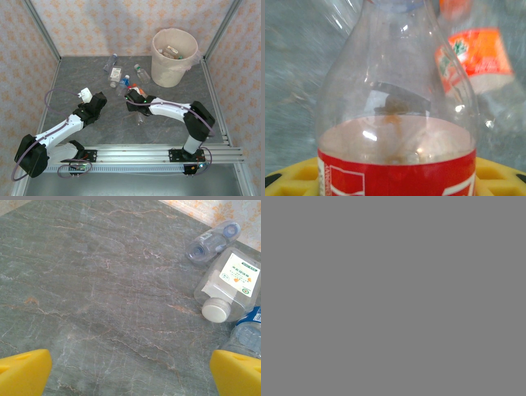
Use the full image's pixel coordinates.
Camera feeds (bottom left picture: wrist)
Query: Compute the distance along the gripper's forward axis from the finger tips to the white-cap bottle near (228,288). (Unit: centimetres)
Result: 17.6
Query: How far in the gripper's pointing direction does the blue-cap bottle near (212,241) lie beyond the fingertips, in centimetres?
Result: 27.2
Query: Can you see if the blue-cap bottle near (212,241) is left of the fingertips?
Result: No
